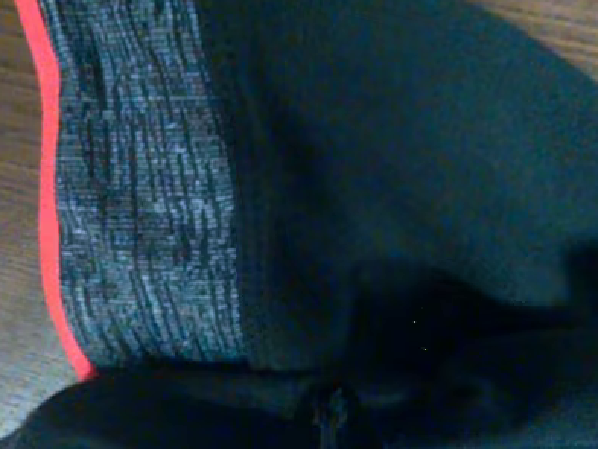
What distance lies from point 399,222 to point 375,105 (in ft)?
0.08

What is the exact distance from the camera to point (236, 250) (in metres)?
0.09

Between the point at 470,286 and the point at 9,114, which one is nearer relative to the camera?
the point at 470,286

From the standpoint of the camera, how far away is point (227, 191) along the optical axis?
0.298ft

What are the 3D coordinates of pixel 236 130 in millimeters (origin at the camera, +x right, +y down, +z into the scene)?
(-11, -17, 90)

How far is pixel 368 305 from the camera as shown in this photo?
0.357 ft

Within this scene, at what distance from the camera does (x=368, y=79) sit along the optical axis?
104mm

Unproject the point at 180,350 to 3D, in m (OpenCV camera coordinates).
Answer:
(-0.023, 0.025, 0.099)

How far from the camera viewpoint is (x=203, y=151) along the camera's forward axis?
0.09 meters

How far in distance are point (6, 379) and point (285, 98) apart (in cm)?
10.4

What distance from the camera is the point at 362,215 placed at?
10.8 cm

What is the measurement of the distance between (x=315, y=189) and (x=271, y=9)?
0.04 m

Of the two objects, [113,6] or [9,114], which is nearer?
[113,6]

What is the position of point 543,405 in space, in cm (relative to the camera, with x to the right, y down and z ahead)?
(5.0, 3.7, 9.5)

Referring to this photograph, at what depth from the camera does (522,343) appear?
0.10 metres

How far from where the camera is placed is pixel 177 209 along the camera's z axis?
0.09 meters

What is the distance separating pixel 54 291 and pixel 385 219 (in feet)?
0.23

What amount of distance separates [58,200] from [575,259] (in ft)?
0.35

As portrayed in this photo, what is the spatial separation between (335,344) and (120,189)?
0.174ft

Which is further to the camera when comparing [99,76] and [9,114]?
[9,114]

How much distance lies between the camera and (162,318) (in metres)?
0.10
